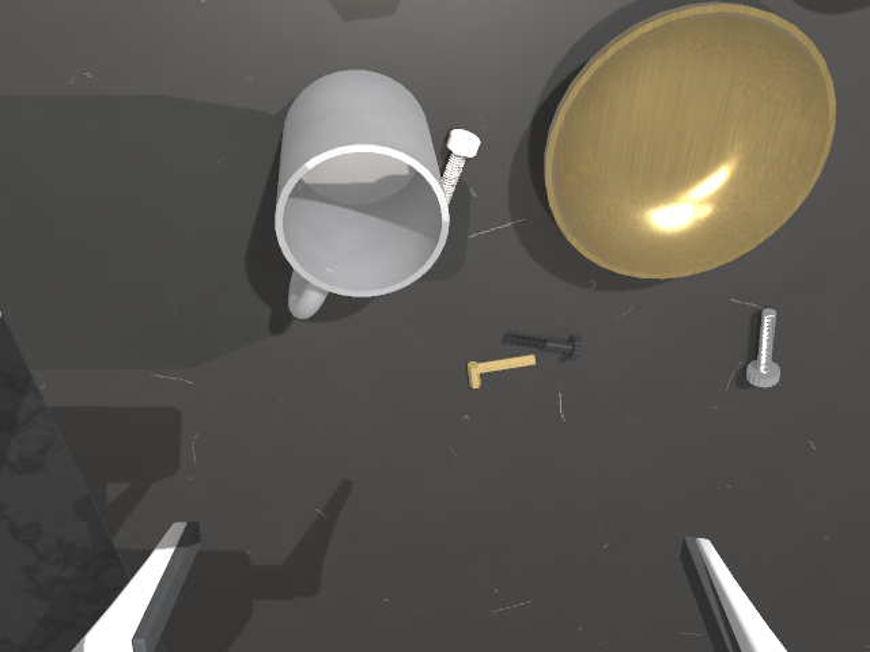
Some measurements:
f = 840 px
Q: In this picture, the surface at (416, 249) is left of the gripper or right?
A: Left
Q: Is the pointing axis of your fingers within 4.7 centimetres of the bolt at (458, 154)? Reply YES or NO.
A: YES
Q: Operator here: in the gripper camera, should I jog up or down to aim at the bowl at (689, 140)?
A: Up
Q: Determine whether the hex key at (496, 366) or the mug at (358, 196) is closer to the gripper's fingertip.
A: The mug
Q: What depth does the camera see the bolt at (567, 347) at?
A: 48.5 centimetres
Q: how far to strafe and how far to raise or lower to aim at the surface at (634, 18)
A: Right 8.4 centimetres / up 8.8 centimetres
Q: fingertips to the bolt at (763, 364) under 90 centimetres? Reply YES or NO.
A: YES
